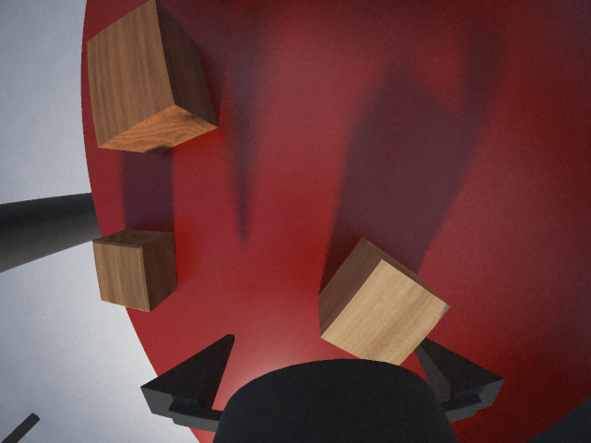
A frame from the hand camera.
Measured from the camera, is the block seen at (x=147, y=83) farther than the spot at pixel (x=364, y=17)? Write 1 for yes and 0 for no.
0

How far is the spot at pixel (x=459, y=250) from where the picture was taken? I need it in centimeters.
16.2

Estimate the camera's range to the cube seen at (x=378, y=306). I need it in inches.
4.7

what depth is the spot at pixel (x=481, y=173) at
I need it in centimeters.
15.2

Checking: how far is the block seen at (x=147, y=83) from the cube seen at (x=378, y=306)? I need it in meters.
0.149

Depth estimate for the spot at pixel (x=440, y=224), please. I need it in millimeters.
160

